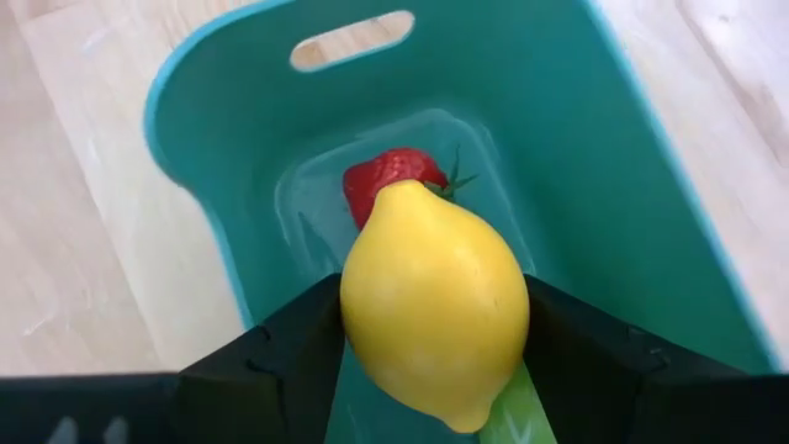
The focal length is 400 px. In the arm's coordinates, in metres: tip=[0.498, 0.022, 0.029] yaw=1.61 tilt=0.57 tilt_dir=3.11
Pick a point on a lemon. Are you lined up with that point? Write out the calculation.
Lemon: pixel (434, 320)
Going straight down, the gripper lands at: (434, 295)
Offset right in the picture ~ -0.004 m
Offset up in the picture ~ -0.006 m
Picture right, in the arm's axes = (cos(yaw), sin(yaw)) = (cos(1.61), sin(1.61)) = (-0.039, 0.999)
Picture up, in the arm's axes = (-sin(yaw), cos(yaw)) = (-0.999, -0.039)
Move = offset right * picture right + offset up * picture up = -0.004 * (-0.039, 0.999) + (-0.006) * (-0.999, -0.039) = (0.006, -0.004) m
New position = tip + move = (0.498, 0.022) + (0.006, -0.004) = (0.504, 0.018) m
Length of the move = sqrt(0.006**2 + (-0.004)**2) = 0.007 m
Lined up (within 0.02 m)? 0.007 < 0.02, so yes
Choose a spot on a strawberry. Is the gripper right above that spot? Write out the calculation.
Strawberry: pixel (390, 165)
Going straight down, the gripper lands at: (434, 295)
Offset right in the picture ~ -0.012 m
Offset up in the picture ~ 0.041 m
Picture right, in the arm's axes = (cos(yaw), sin(yaw)) = (cos(1.61), sin(1.61)) = (-0.039, 0.999)
Picture up, in the arm's axes = (-sin(yaw), cos(yaw)) = (-0.999, -0.039)
Move = offset right * picture right + offset up * picture up = -0.012 * (-0.039, 0.999) + 0.041 * (-0.999, -0.039) = (-0.040, -0.014) m
New position = tip + move = (0.498, 0.022) + (-0.040, -0.014) = (0.458, 0.008) m
Length of the move = sqrt((-0.040)**2 + (-0.014)**2) = 0.042 m
Lined up (within 0.02 m)? 0.042 >= 0.02, so no
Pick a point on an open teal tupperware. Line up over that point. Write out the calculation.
Open teal tupperware: pixel (204, 162)
Going straight down, the gripper lands at: (434, 295)
Offset right in the picture ~ -0.061 m
Offset up in the picture ~ 0.034 m
Picture right, in the arm's axes = (cos(yaw), sin(yaw)) = (cos(1.61), sin(1.61)) = (-0.039, 0.999)
Picture up, in the arm's axes = (-sin(yaw), cos(yaw)) = (-0.999, -0.039)
Move = offset right * picture right + offset up * picture up = -0.061 * (-0.039, 0.999) + 0.034 * (-0.999, -0.039) = (-0.032, -0.062) m
New position = tip + move = (0.498, 0.022) + (-0.032, -0.062) = (0.466, -0.040) m
Length of the move = sqrt((-0.032)**2 + (-0.062)**2) = 0.070 m
Already lined up (within 0.02 m)? 0.070 >= 0.02, so no
